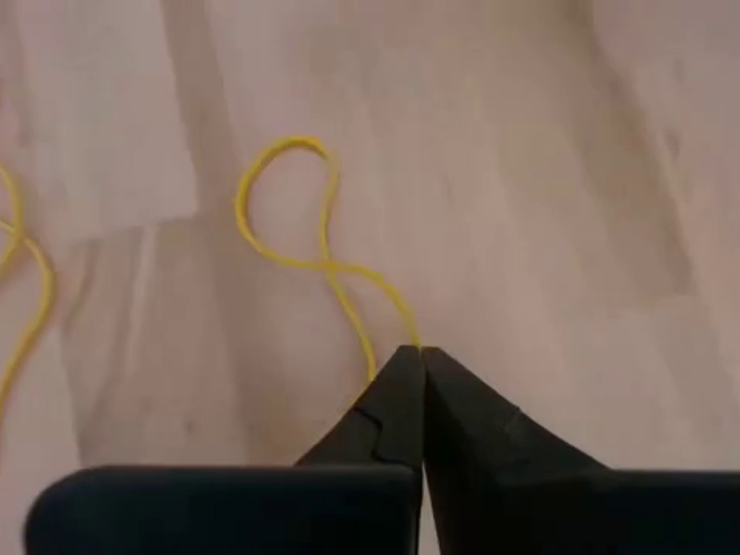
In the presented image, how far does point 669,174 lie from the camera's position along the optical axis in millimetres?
155

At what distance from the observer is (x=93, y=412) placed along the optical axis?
0.462 ft

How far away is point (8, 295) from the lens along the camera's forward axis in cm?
14.7

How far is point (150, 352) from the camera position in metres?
0.14

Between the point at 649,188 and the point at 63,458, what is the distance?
19.0 centimetres

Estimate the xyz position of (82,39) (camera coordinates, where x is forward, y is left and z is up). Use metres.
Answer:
(0.164, 0.094, 0.078)

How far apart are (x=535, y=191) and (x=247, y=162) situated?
0.294ft

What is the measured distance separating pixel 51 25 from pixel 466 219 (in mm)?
149

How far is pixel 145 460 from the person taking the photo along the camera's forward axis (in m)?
0.14

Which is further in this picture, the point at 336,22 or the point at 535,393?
the point at 336,22

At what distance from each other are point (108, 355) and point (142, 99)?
81 millimetres

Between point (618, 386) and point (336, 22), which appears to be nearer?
point (618, 386)

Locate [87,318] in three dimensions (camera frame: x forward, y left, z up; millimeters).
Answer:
(146, 82, -12)

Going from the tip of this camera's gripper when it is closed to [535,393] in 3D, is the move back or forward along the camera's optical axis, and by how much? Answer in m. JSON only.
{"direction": "forward", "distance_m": 0.033}

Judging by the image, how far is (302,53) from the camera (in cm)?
16.3

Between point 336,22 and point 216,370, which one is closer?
point 216,370

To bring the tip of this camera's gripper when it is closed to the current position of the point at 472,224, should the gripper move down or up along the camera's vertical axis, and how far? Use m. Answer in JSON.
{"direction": "up", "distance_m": 0.035}

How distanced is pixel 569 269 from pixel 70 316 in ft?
0.49

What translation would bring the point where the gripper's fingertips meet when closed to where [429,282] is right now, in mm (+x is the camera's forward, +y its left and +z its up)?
(39, -5, 18)

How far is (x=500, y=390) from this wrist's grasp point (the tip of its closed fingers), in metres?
0.04

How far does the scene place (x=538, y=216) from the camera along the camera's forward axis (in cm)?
15.2

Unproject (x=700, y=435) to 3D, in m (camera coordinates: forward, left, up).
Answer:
(0.139, -0.095, -0.045)

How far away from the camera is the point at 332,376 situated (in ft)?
0.47

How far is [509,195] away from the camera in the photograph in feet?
0.50
